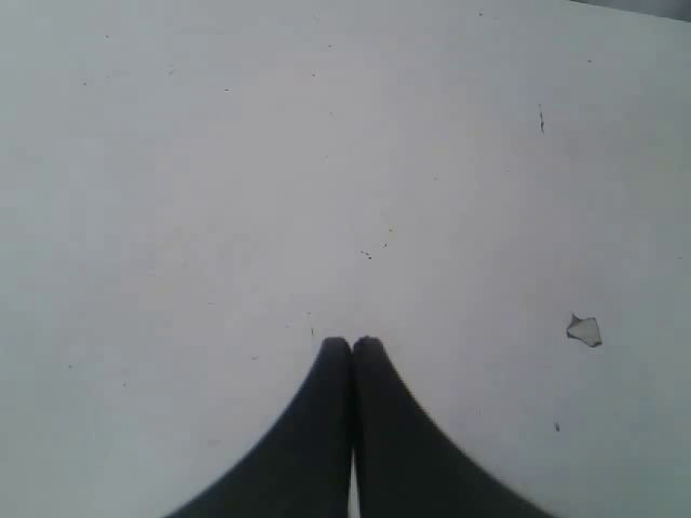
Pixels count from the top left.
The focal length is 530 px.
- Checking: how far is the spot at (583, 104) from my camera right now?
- about 47.2 centimeters
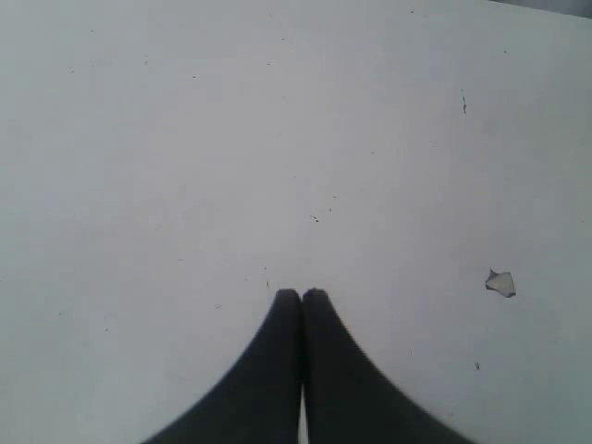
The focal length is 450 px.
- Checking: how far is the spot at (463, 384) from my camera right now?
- about 26.9 centimeters
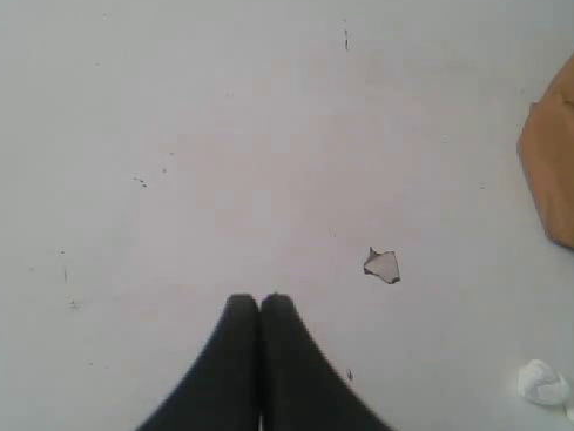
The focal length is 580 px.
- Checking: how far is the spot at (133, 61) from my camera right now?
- about 36.9 centimeters
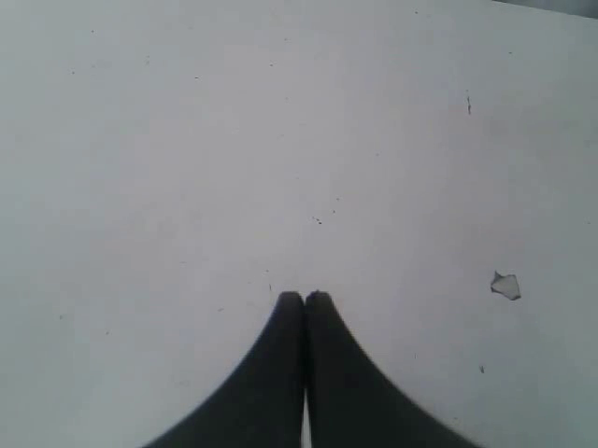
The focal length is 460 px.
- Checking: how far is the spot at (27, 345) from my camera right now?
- about 26.2 centimeters
